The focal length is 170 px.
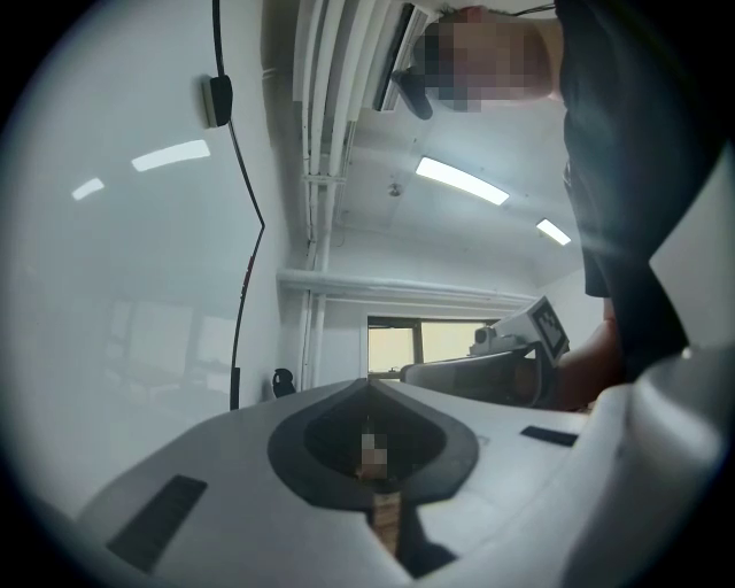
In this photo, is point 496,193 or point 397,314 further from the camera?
point 397,314

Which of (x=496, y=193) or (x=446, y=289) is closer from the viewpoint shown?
(x=496, y=193)

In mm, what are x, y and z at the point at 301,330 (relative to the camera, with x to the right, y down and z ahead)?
(-802, 430, 2005)

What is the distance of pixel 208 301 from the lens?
1.156 ft

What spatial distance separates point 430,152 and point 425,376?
241.1 cm

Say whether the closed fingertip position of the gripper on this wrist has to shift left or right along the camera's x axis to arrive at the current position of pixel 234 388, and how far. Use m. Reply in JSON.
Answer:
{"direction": "left", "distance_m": 0.454}

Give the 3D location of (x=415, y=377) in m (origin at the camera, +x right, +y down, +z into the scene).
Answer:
(0.038, 0.066, 0.129)

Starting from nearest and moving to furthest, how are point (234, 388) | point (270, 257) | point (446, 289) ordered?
point (234, 388) < point (270, 257) < point (446, 289)

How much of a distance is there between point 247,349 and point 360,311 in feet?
4.98

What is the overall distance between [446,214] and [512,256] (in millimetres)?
2420

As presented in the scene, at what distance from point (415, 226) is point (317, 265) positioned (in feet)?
5.83

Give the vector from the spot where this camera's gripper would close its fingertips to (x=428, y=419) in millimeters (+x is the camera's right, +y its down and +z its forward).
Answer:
(17, -3, -51)

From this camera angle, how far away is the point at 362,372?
2.16 metres

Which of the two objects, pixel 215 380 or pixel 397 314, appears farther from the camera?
pixel 397 314

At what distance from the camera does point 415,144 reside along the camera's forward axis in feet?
5.12

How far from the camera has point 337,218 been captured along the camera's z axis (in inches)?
97.10

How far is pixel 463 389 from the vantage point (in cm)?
11.7

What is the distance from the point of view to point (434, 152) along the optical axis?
1.62 meters

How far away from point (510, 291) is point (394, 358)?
9.929 ft

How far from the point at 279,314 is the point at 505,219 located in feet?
12.81

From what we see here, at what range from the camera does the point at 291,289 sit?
2.28 meters

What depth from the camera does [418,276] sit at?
2.64 metres

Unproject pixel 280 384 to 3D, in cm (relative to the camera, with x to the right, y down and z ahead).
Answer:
(-81.9, 84.6, 143.1)

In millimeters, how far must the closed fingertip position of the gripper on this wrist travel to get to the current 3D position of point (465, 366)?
70

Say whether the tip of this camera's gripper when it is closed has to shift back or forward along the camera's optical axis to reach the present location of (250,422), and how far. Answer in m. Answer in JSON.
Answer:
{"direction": "back", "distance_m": 0.057}

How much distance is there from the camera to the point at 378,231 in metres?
2.75

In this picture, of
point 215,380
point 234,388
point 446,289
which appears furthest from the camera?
point 446,289
